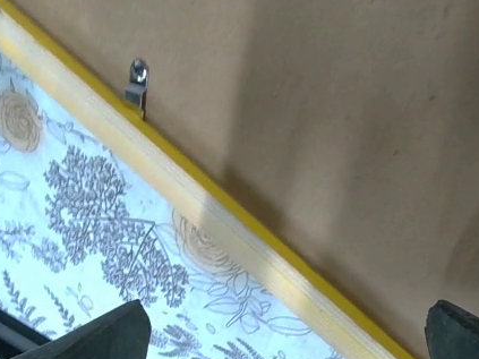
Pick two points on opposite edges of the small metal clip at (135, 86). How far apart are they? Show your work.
True size ≈ 1.6 cm
Edge pixels: (134, 105), (138, 59)
Apparent size = √((138 - 134)² + (105 - 59)²) = 46 px
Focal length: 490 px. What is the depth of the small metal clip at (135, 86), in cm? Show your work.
Distance = focal length × true size / apparent size = 490 × 1.6 / 46 = 17.0 cm
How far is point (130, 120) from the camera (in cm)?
17.4
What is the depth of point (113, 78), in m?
0.18
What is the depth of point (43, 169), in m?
0.22
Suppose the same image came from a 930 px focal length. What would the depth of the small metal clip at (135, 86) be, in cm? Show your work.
Distance = focal length × true size / apparent size = 930 × 1.6 / 46 = 32.3 cm
